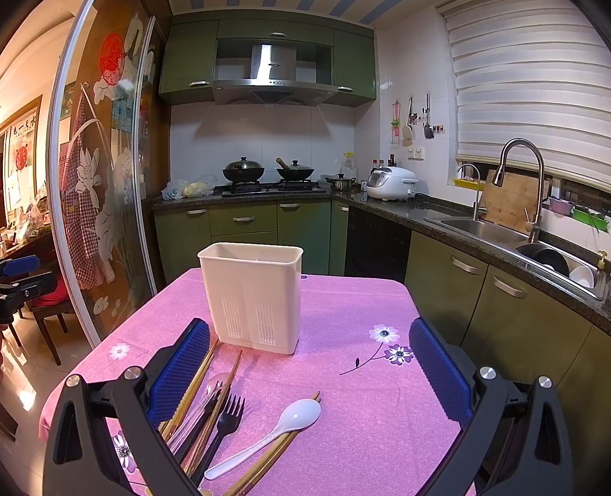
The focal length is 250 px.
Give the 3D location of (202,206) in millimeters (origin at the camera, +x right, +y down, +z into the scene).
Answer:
(-690, -281, 1524)

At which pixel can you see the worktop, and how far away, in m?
(367, 408), 0.253 m

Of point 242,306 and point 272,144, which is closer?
point 242,306

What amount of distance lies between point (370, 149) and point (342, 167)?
36.4 cm

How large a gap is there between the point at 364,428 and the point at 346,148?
92.86 inches

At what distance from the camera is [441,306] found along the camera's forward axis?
2.646 ft

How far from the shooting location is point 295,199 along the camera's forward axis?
5.554ft

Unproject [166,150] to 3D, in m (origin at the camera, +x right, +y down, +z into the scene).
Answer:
(-1.180, -0.835, 1.716)

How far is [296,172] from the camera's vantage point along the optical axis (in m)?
1.825

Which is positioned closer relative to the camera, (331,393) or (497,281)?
(331,393)

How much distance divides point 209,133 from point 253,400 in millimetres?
2121

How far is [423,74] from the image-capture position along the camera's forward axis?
1.290m

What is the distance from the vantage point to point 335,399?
0.887 ft

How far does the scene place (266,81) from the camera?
1435 millimetres

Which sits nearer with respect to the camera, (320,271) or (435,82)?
(435,82)

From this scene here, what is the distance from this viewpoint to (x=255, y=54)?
1.461m

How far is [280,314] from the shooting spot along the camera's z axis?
32.3 centimetres

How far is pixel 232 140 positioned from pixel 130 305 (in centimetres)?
155.9
